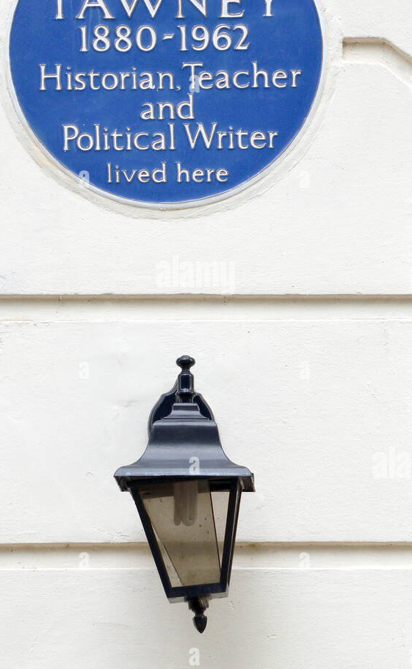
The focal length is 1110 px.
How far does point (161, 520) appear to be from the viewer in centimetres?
312

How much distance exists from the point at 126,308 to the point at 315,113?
880 millimetres

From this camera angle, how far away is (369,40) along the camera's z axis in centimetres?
361

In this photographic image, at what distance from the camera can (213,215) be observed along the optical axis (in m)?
3.54

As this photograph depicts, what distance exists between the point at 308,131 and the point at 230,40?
0.39 meters

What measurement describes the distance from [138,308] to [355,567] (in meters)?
1.05

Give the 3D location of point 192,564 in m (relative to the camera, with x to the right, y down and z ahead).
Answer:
(-0.04, 0.65, 3.17)

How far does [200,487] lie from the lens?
309cm

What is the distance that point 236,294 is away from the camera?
3.51 metres

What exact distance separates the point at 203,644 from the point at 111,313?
3.49 feet

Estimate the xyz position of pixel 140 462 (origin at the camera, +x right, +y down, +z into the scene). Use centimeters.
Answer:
(-18, 36, 313)

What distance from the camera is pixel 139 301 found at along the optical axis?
3.52m

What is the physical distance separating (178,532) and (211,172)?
1158 mm

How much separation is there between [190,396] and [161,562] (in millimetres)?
487

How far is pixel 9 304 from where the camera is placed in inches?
138

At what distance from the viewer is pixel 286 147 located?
3.56 metres

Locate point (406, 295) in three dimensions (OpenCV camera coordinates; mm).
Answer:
(639, -124, 3528)

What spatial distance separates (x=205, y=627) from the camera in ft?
11.0
